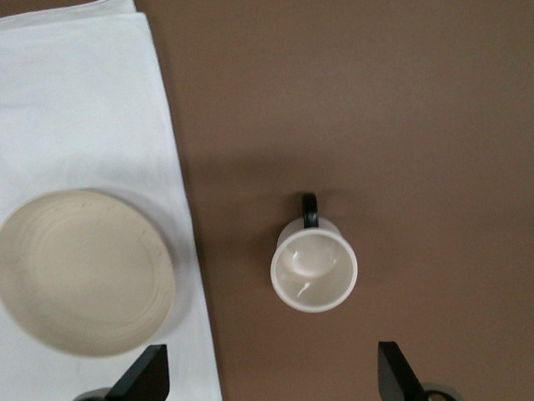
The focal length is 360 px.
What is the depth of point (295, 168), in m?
0.447
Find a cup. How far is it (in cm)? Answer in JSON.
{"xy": [314, 267], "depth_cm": 47.3}
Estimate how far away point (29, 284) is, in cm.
46.5
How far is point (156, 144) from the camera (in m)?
0.436
